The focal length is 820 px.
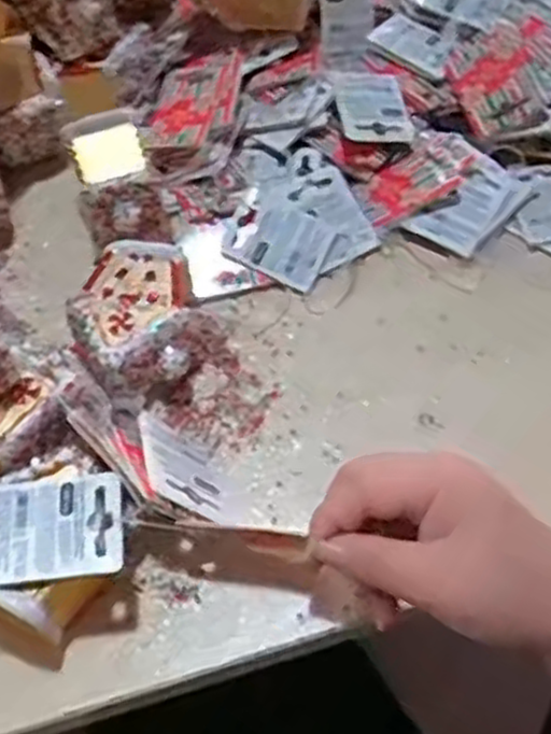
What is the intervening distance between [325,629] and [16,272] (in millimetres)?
274

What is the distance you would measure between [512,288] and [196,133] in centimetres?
20.5

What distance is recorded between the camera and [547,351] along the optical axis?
455mm

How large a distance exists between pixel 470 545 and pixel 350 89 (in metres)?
0.296

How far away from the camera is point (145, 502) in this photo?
362mm

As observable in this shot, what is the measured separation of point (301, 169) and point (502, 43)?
147 millimetres

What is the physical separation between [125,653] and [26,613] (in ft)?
0.183

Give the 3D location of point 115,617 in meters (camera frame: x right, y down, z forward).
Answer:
(-0.074, 0.114, 0.382)

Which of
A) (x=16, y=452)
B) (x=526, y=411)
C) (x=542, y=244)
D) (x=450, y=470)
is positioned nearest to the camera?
(x=450, y=470)

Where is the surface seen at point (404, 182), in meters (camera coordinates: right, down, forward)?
(0.078, -0.113, 0.496)

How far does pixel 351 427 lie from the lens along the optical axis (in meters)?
0.431

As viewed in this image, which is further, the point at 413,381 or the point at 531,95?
the point at 531,95

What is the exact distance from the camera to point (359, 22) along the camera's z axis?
535 millimetres

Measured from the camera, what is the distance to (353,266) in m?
0.484

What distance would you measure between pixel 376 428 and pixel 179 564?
12.2 centimetres

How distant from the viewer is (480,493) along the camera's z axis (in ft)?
1.134

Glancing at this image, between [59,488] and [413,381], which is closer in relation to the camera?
[59,488]

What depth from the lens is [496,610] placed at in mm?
333

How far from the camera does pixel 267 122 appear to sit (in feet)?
1.674

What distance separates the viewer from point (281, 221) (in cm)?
48.2

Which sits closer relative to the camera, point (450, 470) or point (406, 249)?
point (450, 470)

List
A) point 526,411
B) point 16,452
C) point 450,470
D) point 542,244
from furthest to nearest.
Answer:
1. point 542,244
2. point 526,411
3. point 16,452
4. point 450,470

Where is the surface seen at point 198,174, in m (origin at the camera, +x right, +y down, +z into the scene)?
(-0.047, -0.118, 0.494)
